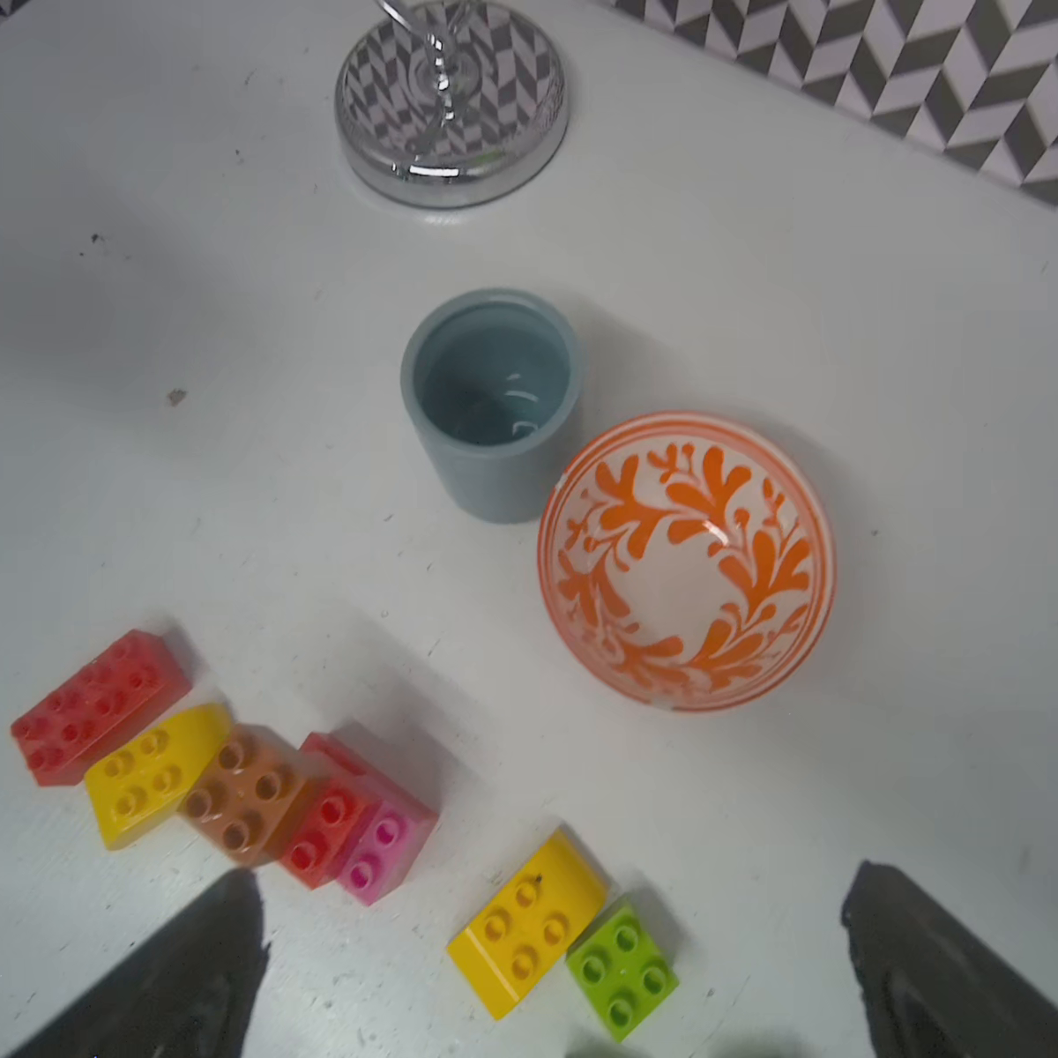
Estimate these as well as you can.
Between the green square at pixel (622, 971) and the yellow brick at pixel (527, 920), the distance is 1.5 inches.
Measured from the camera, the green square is 8.8 inches away.
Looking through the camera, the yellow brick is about 9.0 inches away.
